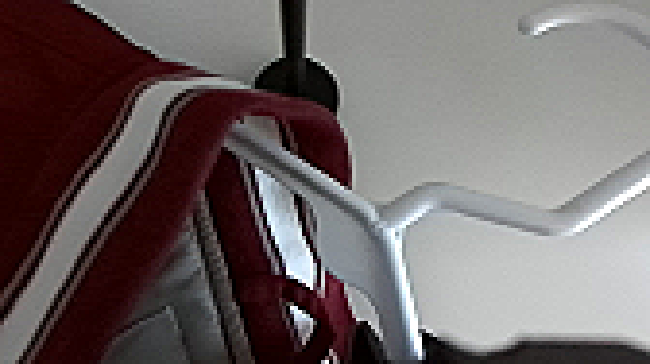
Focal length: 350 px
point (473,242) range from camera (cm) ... 18.2
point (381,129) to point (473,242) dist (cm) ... 7.6
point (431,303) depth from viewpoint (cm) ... 17.8
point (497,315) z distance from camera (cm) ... 17.9
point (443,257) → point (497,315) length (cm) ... 4.1
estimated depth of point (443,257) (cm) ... 18.0
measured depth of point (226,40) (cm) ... 17.7
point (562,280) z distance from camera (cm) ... 18.3
